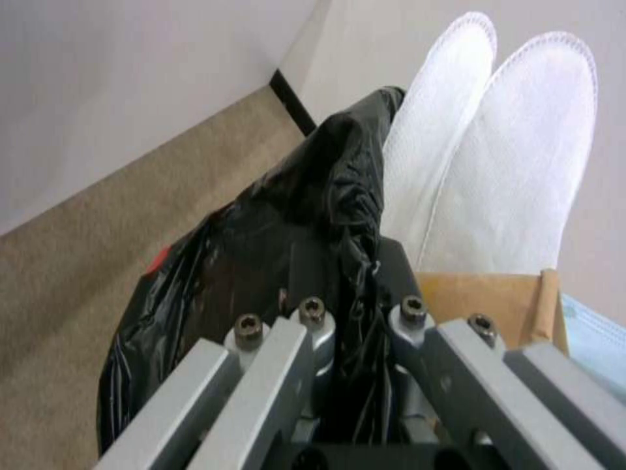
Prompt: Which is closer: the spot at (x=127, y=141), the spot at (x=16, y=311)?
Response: the spot at (x=16, y=311)

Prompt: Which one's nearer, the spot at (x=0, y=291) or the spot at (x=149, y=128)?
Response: the spot at (x=0, y=291)

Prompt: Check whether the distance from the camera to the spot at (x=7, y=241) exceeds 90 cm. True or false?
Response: false

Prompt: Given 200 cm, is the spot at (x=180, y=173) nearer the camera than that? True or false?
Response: true

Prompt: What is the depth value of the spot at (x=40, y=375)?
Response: 38.5 cm

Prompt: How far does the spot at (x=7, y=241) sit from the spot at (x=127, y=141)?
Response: 18.8 cm

